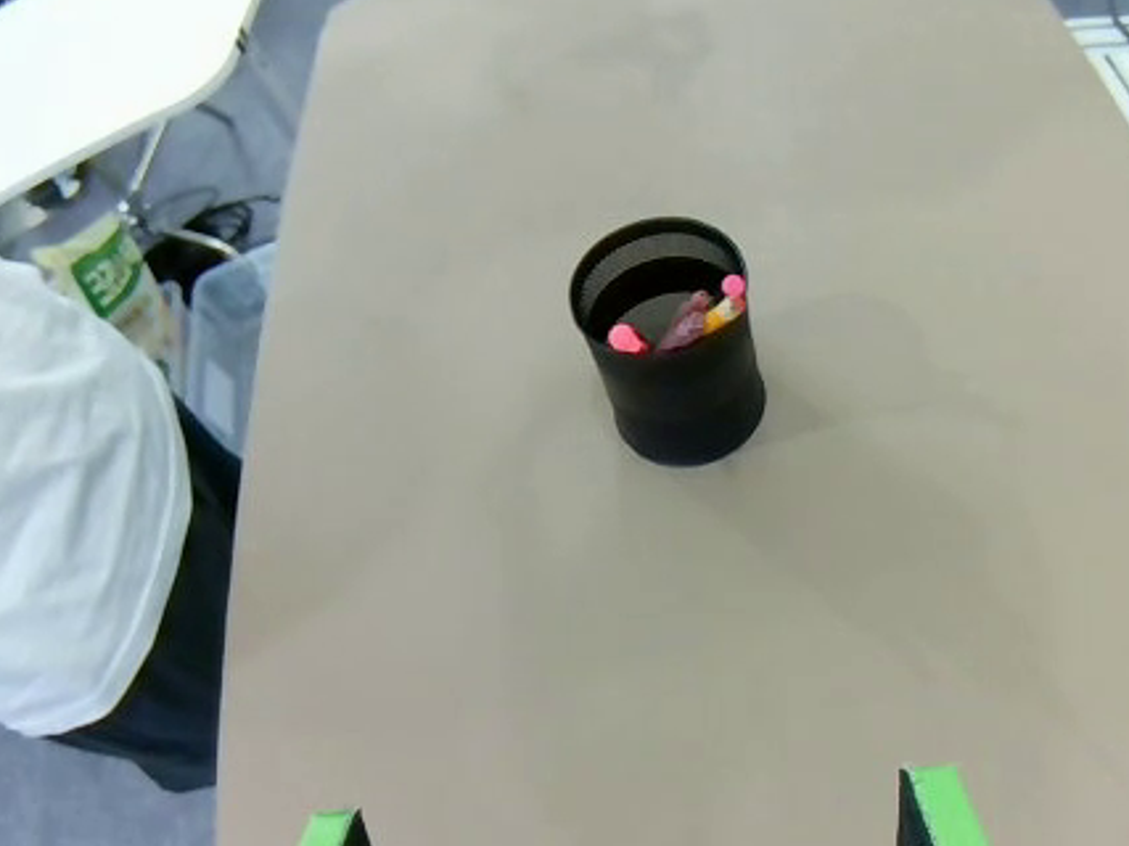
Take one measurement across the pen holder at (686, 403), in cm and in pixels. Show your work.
True size ≈ 12.4 cm
Edge pixels: (647, 220), (687, 463)
Apparent size = sqrt((687 - 647)^2 + (463 - 220)^2) = 246 px
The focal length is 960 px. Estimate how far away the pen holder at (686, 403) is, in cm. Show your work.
Distance from the camera = focal length * true size / apparent size = 960 * 12.4 / 246 = 48.4 cm
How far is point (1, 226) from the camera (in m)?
2.523
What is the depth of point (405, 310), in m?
0.586
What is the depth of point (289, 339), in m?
0.600
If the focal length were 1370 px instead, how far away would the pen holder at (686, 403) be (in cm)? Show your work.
Distance from the camera = focal length * true size / apparent size = 1370 * 12.4 / 246 = 69.1 cm
